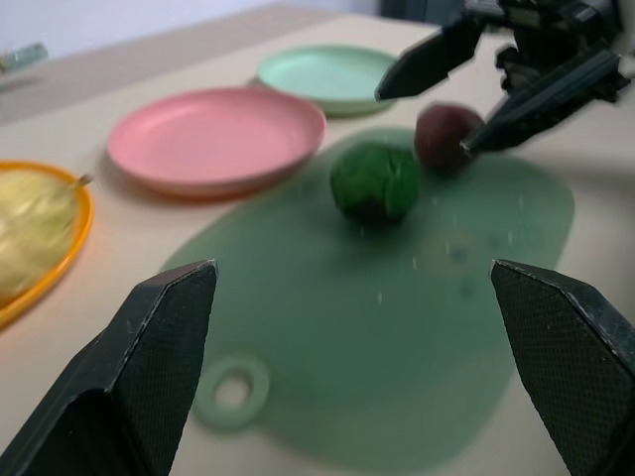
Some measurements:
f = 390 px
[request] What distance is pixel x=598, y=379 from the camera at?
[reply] Estimated at 6 centimeters.
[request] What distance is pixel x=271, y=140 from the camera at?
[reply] Estimated at 38 centimeters.
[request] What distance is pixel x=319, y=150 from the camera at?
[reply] Estimated at 37 centimeters.
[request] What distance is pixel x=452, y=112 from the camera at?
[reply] Estimated at 30 centimeters.
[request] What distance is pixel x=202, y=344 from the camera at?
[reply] Estimated at 9 centimeters.
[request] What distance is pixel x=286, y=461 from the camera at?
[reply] Estimated at 17 centimeters.
